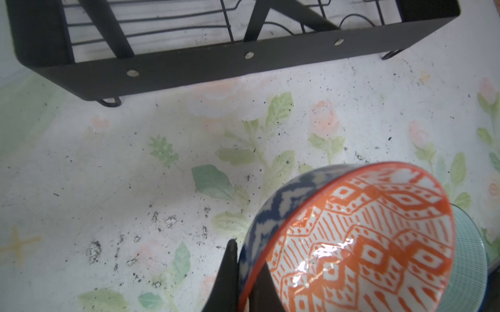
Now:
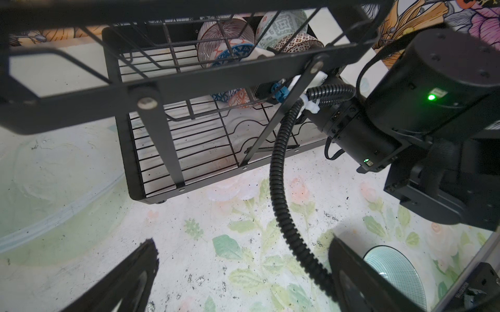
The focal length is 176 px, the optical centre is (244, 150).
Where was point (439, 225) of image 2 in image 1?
[497, 188]
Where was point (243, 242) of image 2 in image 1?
[237, 178]
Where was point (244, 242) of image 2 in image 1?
[238, 178]
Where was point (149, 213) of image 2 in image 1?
[94, 120]
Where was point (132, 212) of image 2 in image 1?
[66, 115]
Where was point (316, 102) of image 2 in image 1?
out of view
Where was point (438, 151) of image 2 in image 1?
out of view
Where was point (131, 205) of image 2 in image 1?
[64, 104]
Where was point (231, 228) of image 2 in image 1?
[221, 158]
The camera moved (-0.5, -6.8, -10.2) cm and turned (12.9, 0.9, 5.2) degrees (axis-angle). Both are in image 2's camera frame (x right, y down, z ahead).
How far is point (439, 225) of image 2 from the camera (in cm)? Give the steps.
In image 1: (497, 188)
Lens distortion: small
Without the rotation = (497, 188) rotated by (-12.9, -0.9, -5.2) degrees = (508, 206)
Disparity in x = 508 - 439 = 69 px
Pixels from centre = 508 - 244 = 264 px
Depth = (focal length · move right - pixels from centre · move ahead) / disparity = (176 · (-0.5) - 264 · (-10.2)) / 69 = (-88 - (-2692.8)) / 69 = 2604.8 / 69 = 37.8 cm
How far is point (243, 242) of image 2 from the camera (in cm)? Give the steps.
In image 1: (237, 178)
Lens distortion: small, but non-square pixels can throw off triangulation
Depth ≈ 28.9 cm
